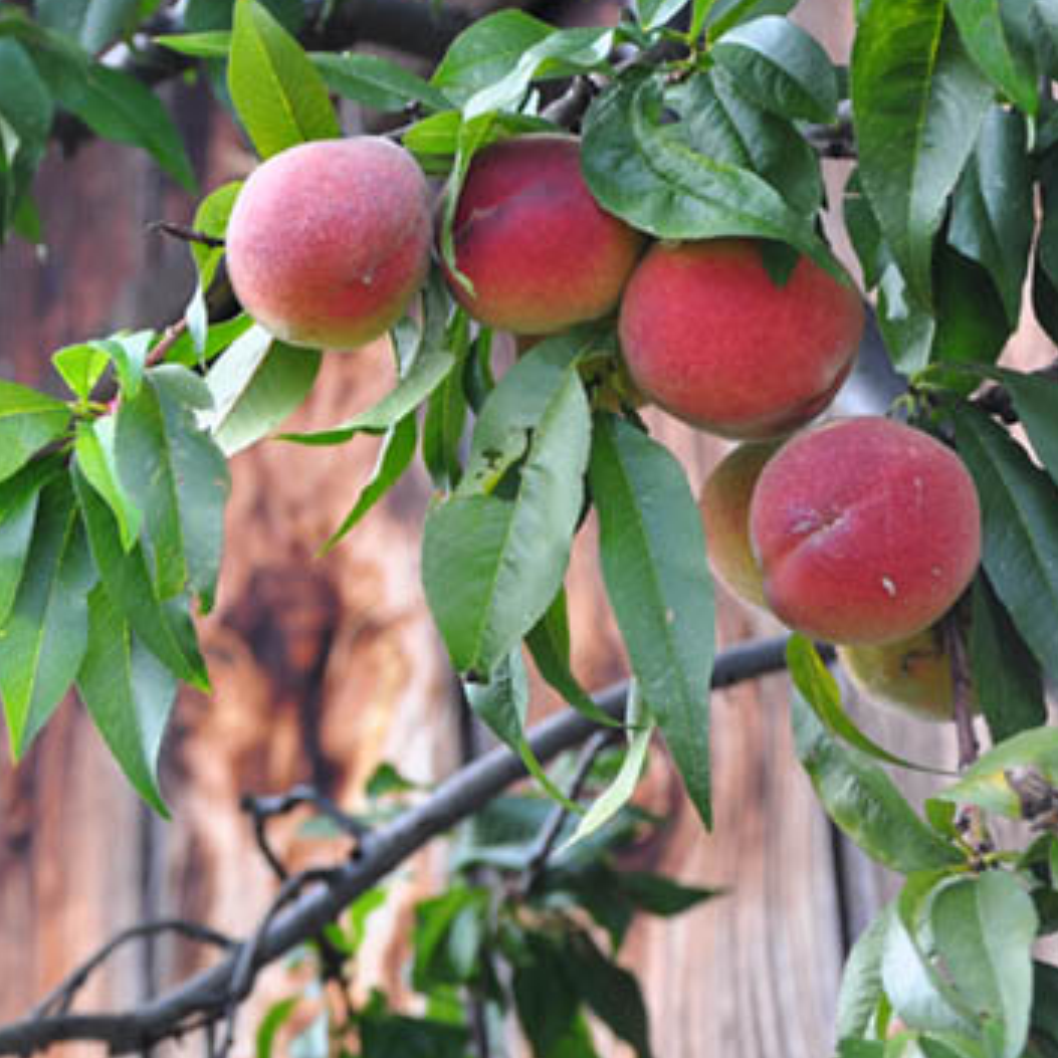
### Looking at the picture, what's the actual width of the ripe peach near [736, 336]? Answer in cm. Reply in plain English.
6.4 cm, roughly.

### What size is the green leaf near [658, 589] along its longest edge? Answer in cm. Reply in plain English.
It's about 10.6 cm long.

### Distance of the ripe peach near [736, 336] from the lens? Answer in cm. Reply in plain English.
120.6 cm.

